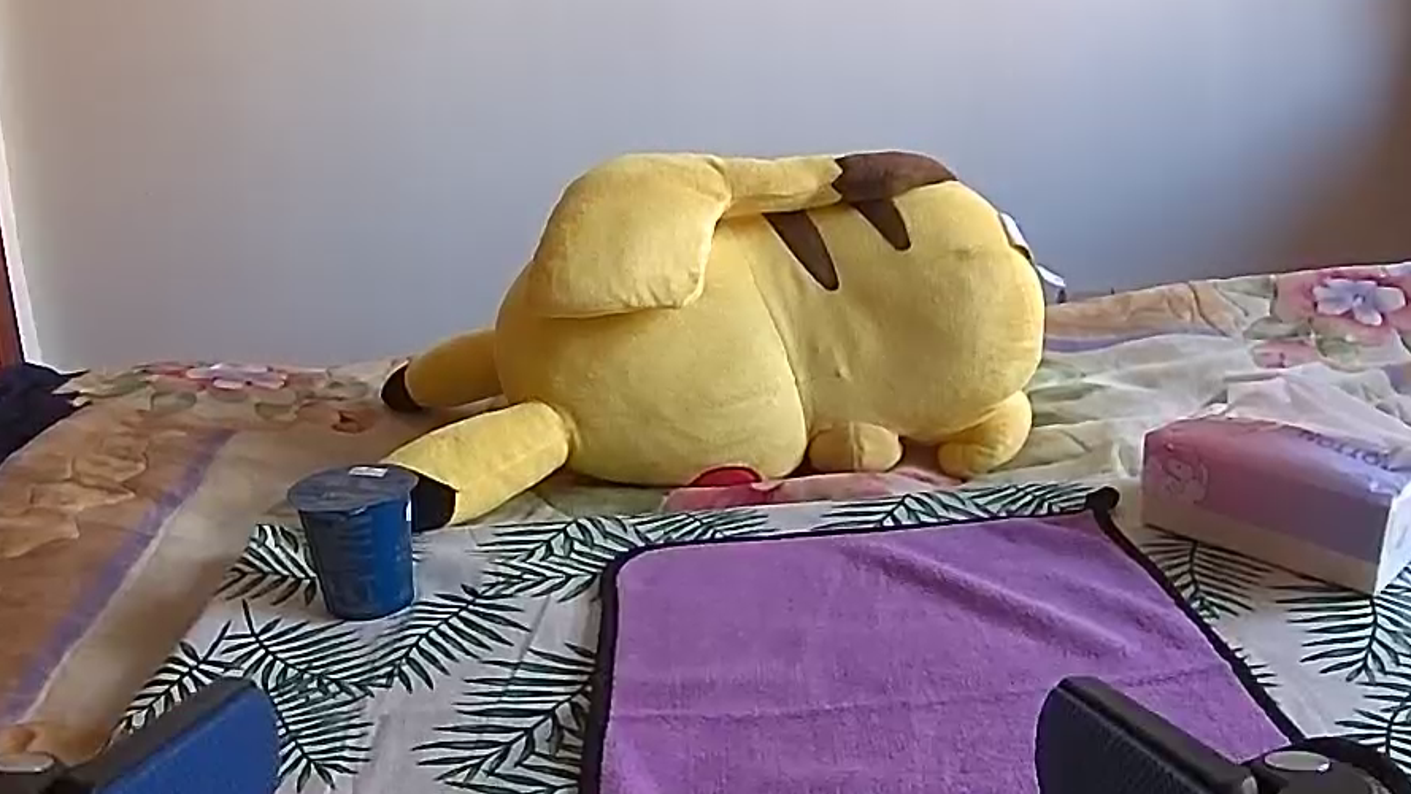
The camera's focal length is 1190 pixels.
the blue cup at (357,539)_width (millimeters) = 57
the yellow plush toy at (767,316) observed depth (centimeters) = 78.9
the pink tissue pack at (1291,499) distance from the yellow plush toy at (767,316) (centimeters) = 36.6
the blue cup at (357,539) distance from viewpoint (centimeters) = 58.0
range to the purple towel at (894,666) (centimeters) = 50.7
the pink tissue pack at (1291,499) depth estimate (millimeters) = 553
